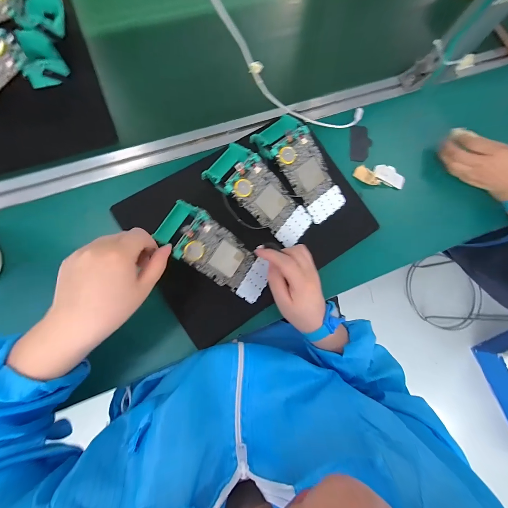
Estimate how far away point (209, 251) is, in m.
0.33
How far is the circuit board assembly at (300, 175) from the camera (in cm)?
38.9
